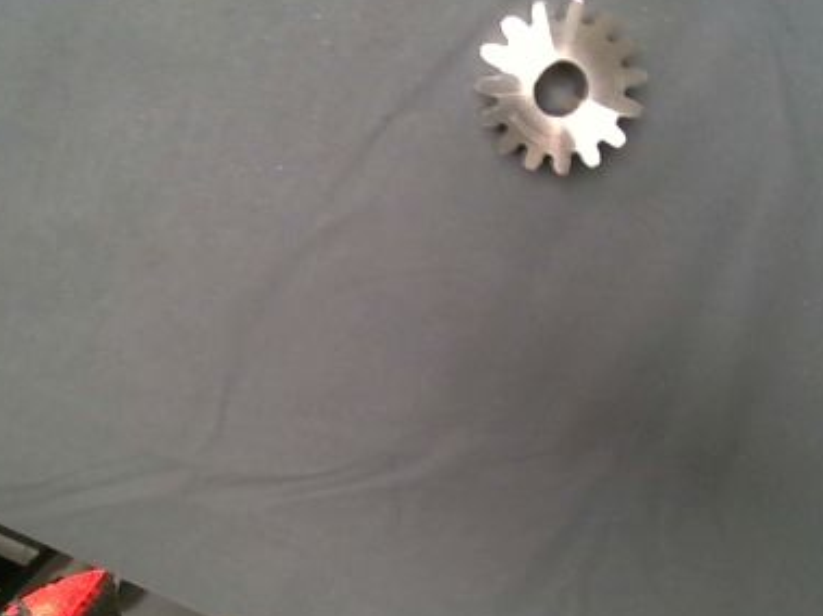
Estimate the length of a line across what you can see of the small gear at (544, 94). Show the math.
Physical size ≈ 5.2 cm
Endpoints: (488, 125), (633, 47)
Size in the image = √((633 − 488)² + (125 − 47)²) = 165 px
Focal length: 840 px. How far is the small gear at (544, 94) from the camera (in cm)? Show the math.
Depth = focal length × physical size / size in the image = 840 × 5.2 / 165 = 26.5 cm
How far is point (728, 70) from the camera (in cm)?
27.7
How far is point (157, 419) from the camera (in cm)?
33.0
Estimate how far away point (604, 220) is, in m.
0.30
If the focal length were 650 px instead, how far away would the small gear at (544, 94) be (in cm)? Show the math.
Depth = focal length × physical size / size in the image = 650 × 5.2 / 165 = 20.5 cm
